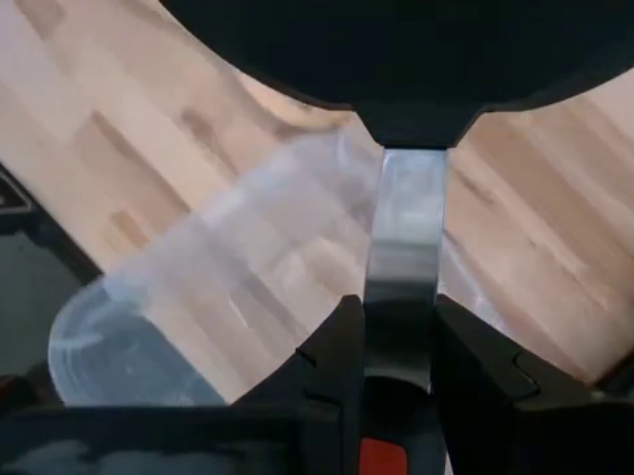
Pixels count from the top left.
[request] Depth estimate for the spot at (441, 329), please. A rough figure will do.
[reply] about 3 in
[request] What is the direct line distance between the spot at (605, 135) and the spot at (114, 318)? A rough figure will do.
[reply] about 16 in
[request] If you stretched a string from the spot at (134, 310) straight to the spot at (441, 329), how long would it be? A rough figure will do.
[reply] about 13 in
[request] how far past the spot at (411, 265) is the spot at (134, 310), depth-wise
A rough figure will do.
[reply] about 11 in
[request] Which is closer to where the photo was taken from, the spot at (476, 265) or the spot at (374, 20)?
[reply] the spot at (374, 20)
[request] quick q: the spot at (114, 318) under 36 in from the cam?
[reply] yes
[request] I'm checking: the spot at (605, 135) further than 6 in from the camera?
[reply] yes
